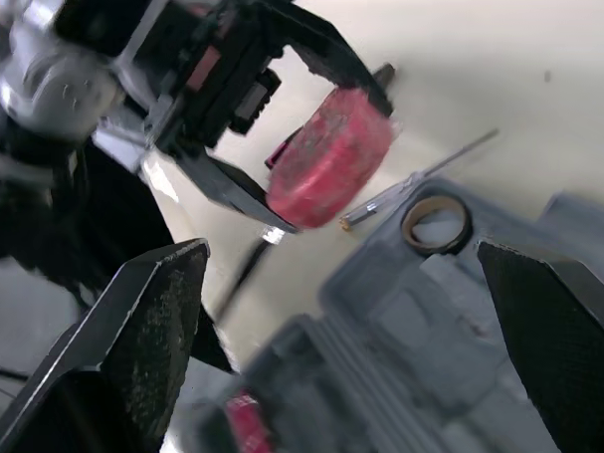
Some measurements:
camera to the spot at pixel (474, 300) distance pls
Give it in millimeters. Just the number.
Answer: 209
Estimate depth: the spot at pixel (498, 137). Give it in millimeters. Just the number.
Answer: 265
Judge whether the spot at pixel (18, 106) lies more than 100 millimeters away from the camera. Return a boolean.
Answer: True
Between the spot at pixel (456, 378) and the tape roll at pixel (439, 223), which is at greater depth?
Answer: tape roll at pixel (439, 223)
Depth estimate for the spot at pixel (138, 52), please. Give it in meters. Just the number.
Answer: 0.169
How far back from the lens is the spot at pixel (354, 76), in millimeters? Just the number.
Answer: 150
